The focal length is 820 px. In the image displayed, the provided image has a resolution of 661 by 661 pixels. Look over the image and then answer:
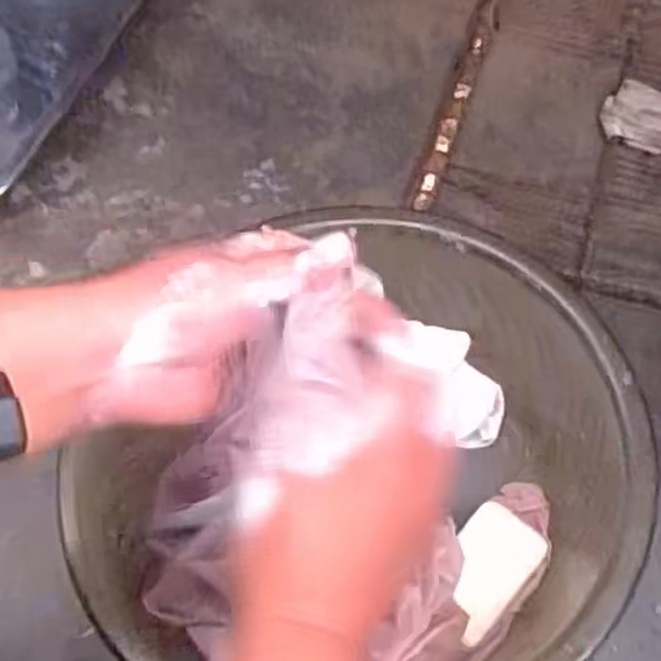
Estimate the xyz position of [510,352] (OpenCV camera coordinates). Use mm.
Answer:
(134, 18, 594)

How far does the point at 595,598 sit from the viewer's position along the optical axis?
424mm

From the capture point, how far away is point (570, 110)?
2.518ft

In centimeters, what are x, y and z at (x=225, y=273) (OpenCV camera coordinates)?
(-4.5, -2.4, 38.1)

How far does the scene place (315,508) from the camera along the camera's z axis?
30.0 centimetres

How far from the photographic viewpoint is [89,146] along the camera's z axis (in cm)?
77.7

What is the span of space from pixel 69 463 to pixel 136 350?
6.58 inches

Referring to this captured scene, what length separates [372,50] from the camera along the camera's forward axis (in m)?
0.830

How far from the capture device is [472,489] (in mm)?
589

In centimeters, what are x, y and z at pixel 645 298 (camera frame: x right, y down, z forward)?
(26.4, -2.5, 66.2)

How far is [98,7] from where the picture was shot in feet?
2.914

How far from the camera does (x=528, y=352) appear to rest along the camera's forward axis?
0.588 m

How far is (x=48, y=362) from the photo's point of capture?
35.4cm
